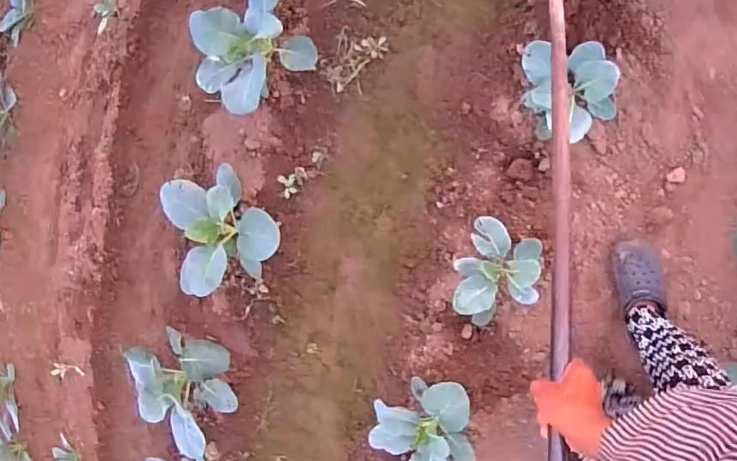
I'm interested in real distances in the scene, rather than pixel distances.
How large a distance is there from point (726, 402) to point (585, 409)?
17.1cm

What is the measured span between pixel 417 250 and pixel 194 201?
1.777ft

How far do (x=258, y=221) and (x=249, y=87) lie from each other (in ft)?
0.980

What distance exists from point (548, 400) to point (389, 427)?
670mm

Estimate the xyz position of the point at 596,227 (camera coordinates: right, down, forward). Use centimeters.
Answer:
(46.8, -1.2, 101.4)

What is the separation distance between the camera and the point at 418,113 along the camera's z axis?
1165 mm

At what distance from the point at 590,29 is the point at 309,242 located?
0.802m

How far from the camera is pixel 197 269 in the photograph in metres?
1.210

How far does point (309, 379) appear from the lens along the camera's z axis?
133.4 cm

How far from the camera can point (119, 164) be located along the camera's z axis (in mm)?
1437

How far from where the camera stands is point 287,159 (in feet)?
4.088

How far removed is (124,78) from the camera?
4.567 feet

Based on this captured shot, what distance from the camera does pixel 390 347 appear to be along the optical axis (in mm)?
1262

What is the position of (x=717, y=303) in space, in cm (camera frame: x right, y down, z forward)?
(73.1, 14.2, 92.2)

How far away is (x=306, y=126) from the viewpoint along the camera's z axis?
4.015 ft

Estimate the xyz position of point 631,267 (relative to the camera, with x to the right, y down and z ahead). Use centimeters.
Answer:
(53.7, 7.0, 97.8)

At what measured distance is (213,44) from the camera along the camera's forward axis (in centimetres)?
109.4

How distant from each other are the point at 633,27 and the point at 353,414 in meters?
1.126
